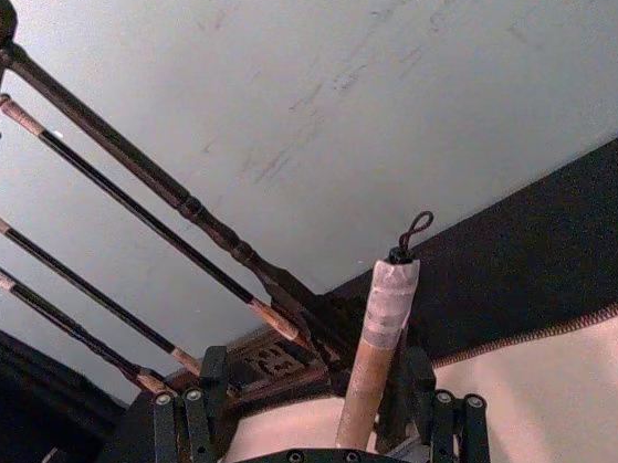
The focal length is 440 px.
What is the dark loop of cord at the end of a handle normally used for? Hanging it up
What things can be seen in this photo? Wooden stick with cord loop, dark rods, carved dark wood, pale wall, cream fabric, gripper jaws
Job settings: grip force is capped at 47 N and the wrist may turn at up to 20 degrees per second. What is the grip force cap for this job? The grip force is capped at 47 N.
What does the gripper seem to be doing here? Holding or reaching for a stick-like handle
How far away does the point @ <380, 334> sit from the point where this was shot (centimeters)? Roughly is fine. around 16 centimeters
